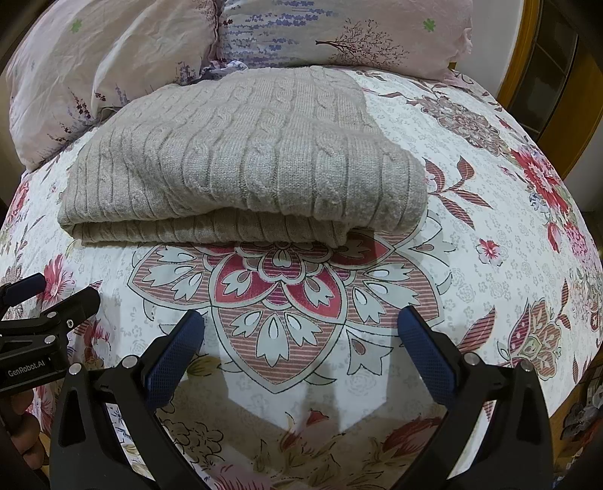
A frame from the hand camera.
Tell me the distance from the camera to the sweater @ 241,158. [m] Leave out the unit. 0.084
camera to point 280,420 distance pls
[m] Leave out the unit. 0.082
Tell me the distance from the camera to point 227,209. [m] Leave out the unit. 0.114
